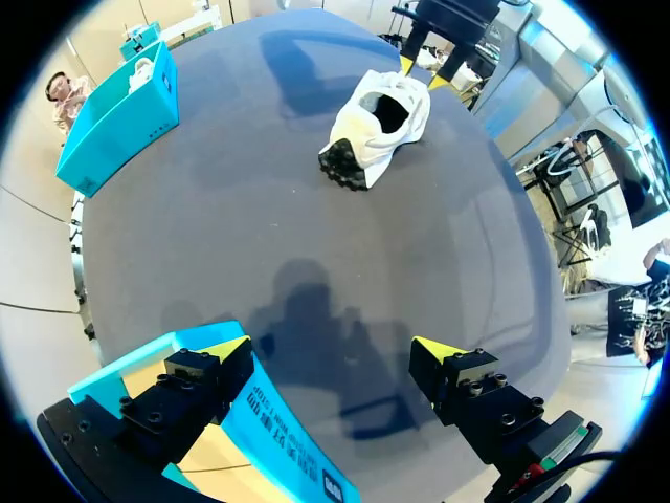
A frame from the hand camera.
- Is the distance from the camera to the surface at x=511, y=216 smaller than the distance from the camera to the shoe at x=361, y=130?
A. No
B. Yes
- A
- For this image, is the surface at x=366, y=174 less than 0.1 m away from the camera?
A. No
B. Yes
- A
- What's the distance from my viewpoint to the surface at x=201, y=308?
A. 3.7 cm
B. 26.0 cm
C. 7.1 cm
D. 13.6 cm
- B
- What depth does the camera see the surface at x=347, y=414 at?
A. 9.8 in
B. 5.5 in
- A
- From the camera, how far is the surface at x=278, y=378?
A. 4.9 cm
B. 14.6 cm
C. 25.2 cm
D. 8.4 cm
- C
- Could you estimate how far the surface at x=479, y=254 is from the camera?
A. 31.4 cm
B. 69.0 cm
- A
